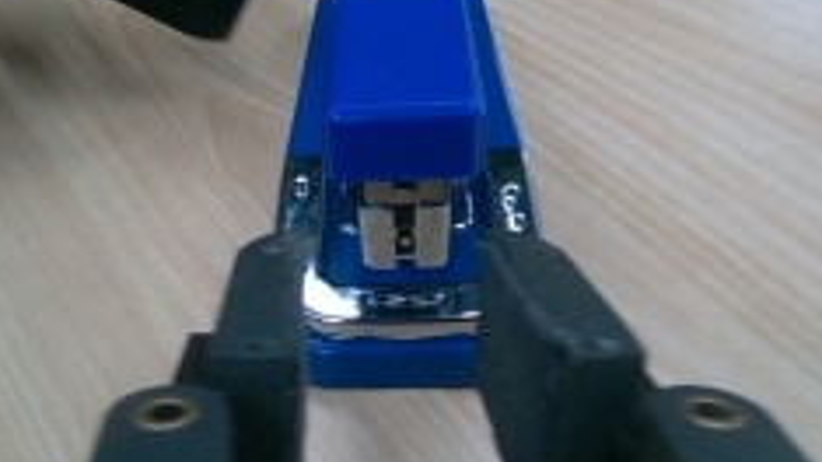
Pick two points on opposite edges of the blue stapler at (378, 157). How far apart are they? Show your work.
Real size ≈ 5.1 cm
Endpoints: (288, 157), (519, 157)
Size in pixels = 519 - 288 = 231 px
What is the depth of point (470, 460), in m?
0.138
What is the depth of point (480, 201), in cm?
15.8
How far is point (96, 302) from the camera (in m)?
0.170
